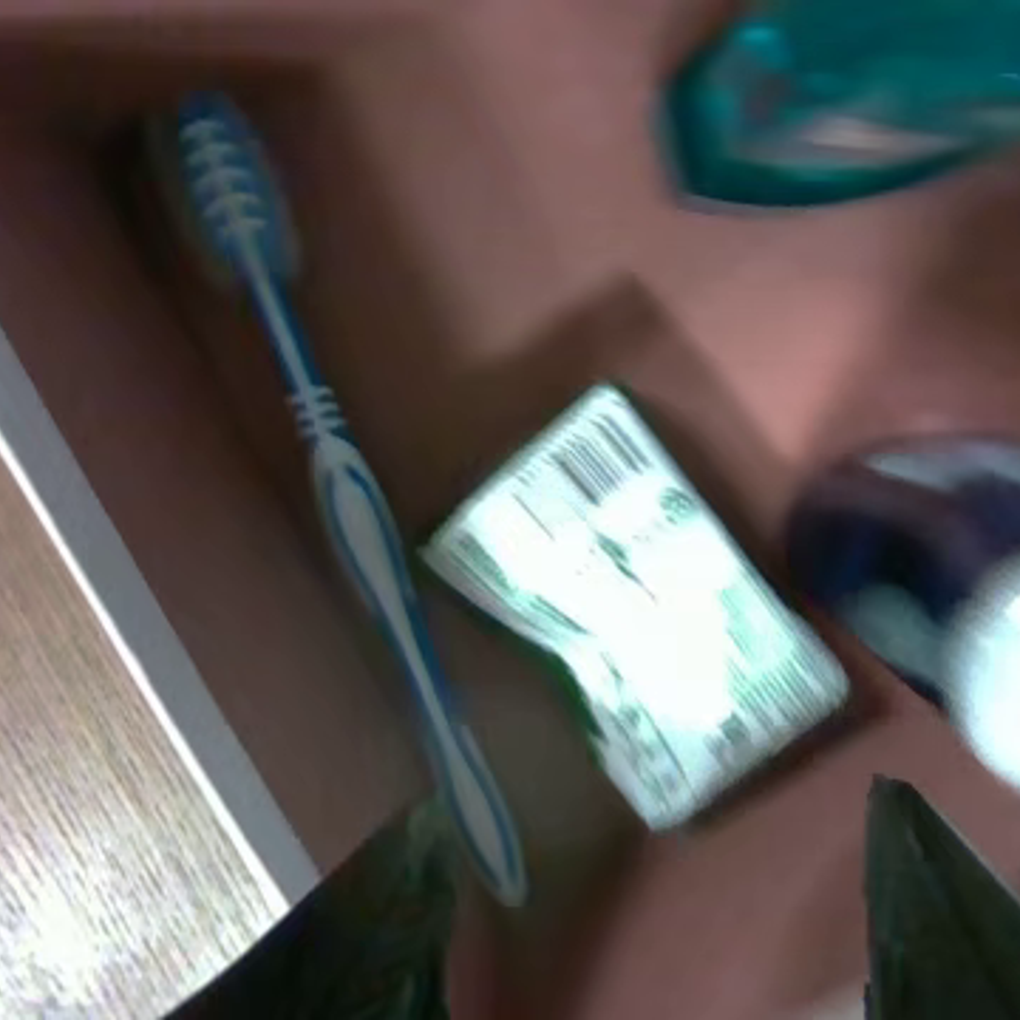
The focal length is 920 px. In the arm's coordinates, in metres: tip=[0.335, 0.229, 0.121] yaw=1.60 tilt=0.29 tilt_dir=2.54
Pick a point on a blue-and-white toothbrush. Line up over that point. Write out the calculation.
Blue-and-white toothbrush: pixel (225, 199)
Going straight down, the gripper lands at: (542, 585)
Offset right in the picture ~ -0.061 m
Offset up in the picture ~ 0.077 m
Picture right, in the arm's axes = (cos(yaw), sin(yaw)) = (cos(1.60), sin(1.60)) = (-0.029, 1.000)
Picture up, in the arm's axes = (-sin(yaw), cos(yaw)) = (-1.000, -0.029)
Move = offset right * picture right + offset up * picture up = -0.061 * (-0.029, 1.000) + 0.077 * (-1.000, -0.029) = (-0.075, -0.063) m
Goal = tip + move = (0.335, 0.229) + (-0.075, -0.063) = (0.260, 0.166) m
Distance to move = sqrt((-0.075)**2 + (-0.063)**2) = 0.098 m
Lined up to begin with (within 0.02 m)? 0.098 >= 0.02, so no
